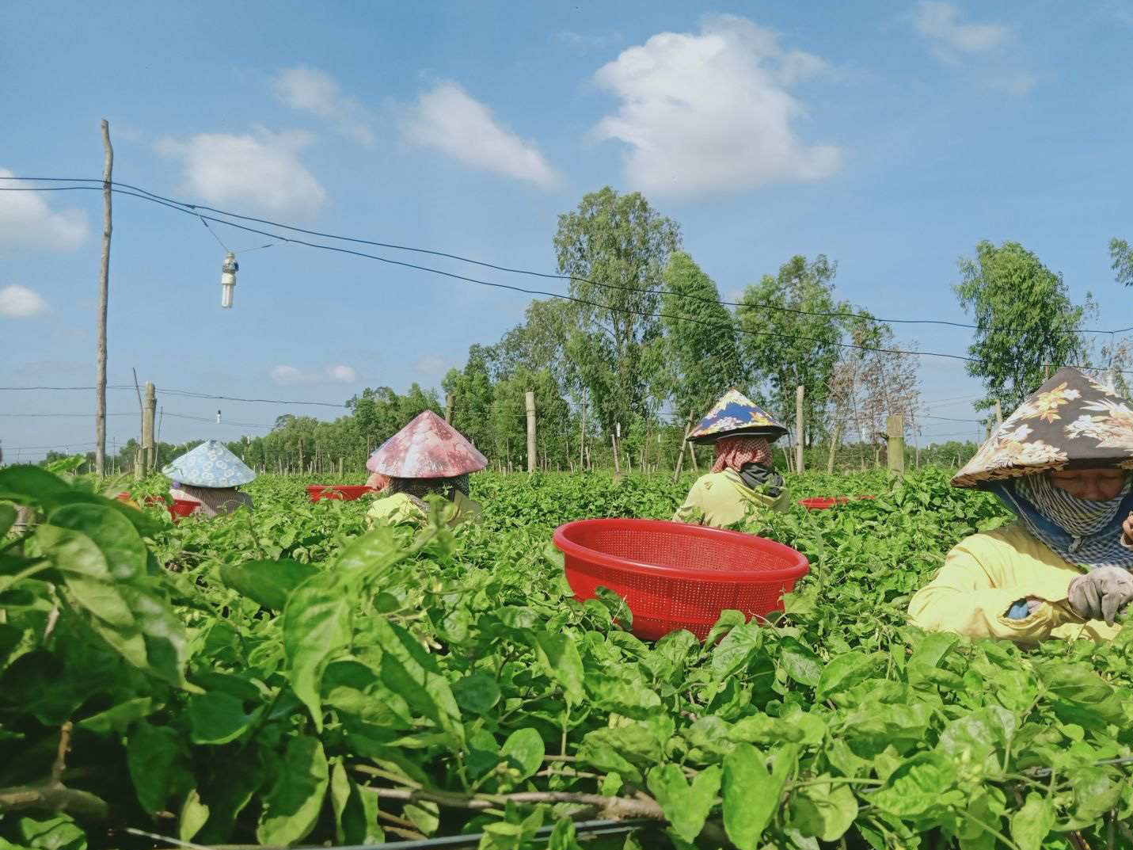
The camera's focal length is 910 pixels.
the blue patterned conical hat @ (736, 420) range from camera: 358.0 cm
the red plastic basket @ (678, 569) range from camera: 144.3 cm
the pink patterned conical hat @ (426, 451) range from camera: 314.0 cm
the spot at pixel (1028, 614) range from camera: 174.2 cm
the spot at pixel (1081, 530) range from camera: 193.3 cm
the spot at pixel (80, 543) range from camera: 66.4 cm
